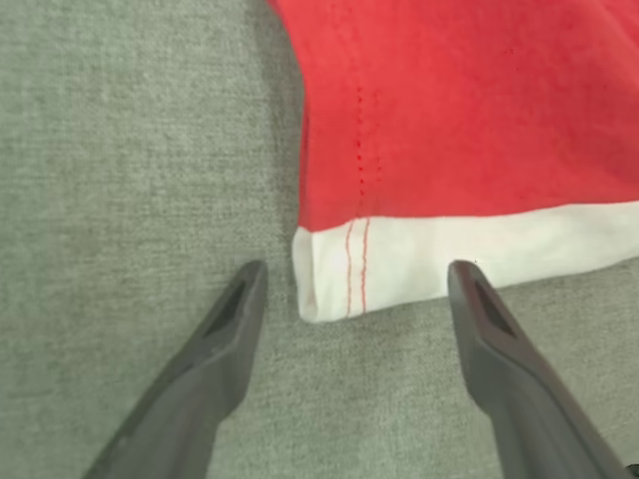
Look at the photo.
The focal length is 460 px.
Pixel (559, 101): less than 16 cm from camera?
Yes.
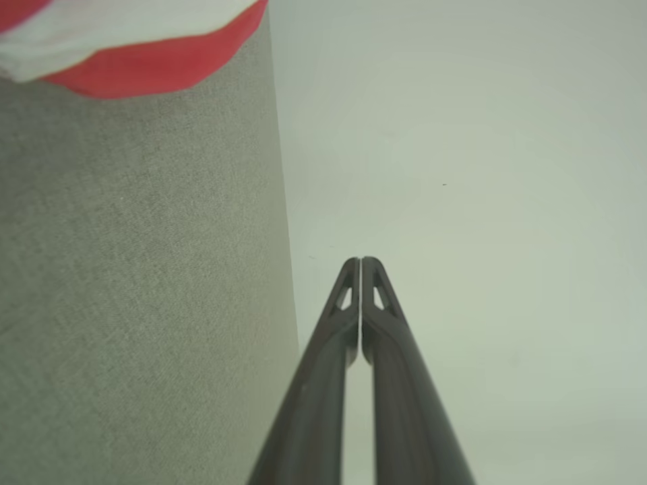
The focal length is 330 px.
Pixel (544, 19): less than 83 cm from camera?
Yes.
